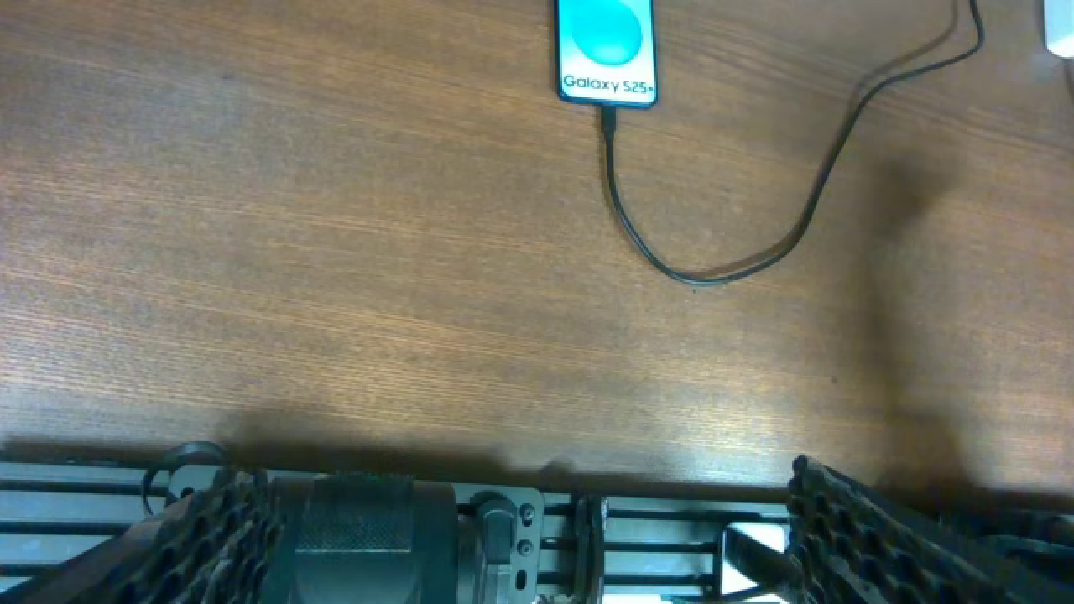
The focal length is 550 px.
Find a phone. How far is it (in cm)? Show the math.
Pixel: (606, 27)
Edges: (557, 53), (655, 53)
Size in pixels = 655 - 557 = 98 px
True size ≈ 7.4 cm
Depth = focal length × true size / size in pixels = 550 × 7.4 / 98 = 41.5 cm
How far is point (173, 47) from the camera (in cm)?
32.9
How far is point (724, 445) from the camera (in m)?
0.390
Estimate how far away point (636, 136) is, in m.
0.401
